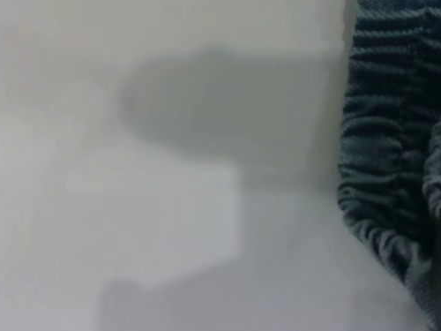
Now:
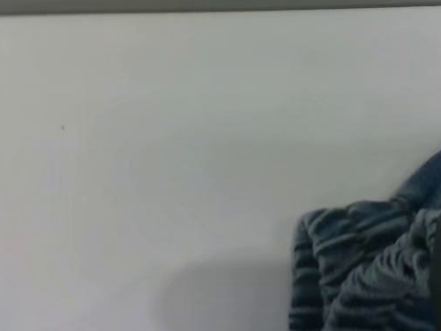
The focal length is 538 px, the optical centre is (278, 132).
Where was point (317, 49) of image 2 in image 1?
out of view
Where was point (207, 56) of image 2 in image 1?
out of view
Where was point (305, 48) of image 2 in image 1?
out of view
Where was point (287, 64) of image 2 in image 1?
out of view
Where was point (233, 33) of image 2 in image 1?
out of view
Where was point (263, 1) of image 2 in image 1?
out of view
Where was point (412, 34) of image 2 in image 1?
out of view
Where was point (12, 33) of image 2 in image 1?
out of view
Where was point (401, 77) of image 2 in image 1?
out of view
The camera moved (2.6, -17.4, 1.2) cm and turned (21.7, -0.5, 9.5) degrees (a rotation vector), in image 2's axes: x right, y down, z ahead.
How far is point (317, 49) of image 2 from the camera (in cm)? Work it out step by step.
In image 1: out of view, so can't triangulate
Depth ≈ 27.3 cm
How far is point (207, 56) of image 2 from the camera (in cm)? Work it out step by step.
In image 1: out of view, so can't triangulate
Depth ≈ 26.8 cm
